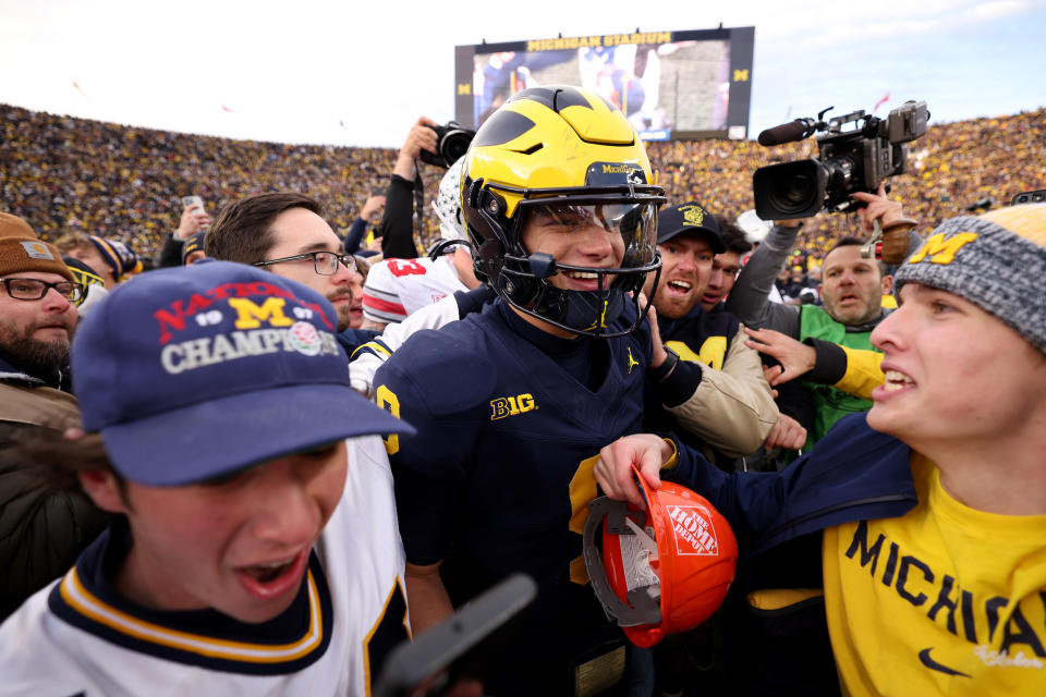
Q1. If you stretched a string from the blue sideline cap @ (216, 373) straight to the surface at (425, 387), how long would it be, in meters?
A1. 0.260 metres.

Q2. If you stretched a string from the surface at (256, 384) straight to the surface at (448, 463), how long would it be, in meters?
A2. 0.266 metres.

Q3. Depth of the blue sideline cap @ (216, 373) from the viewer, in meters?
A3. 0.465 metres.

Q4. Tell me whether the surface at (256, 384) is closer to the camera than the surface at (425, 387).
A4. Yes.

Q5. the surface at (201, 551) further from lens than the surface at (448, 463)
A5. No.

